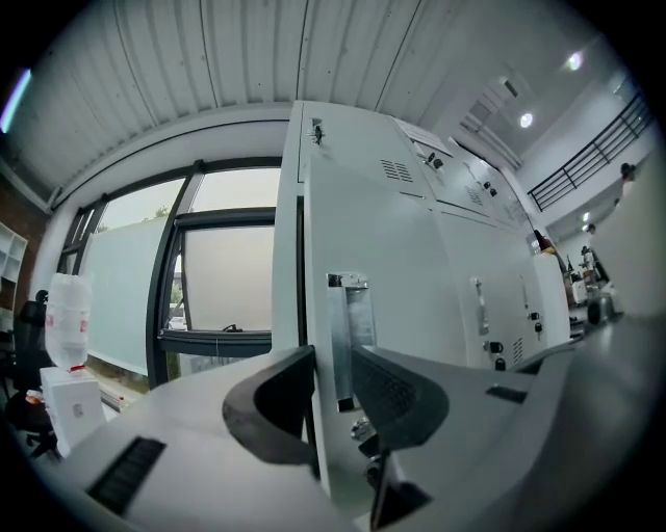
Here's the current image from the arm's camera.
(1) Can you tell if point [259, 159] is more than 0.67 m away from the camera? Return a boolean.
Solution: True
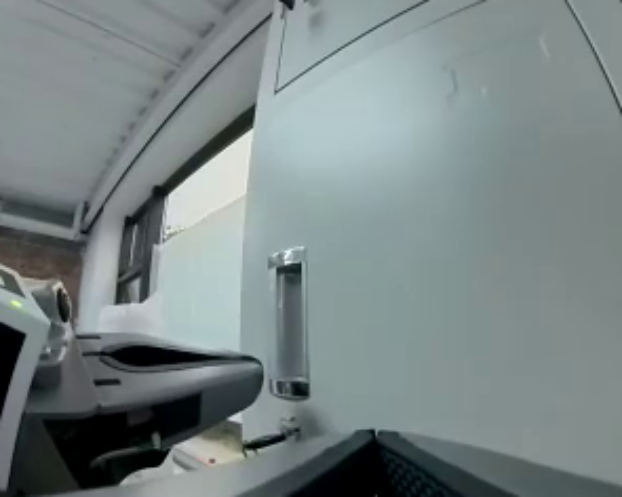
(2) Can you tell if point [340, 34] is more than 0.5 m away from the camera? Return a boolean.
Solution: False
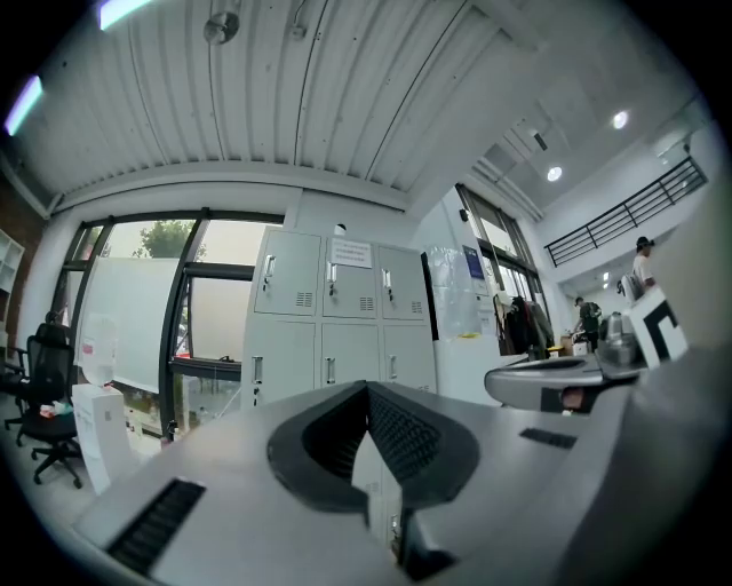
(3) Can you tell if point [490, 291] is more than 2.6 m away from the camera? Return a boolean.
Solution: False
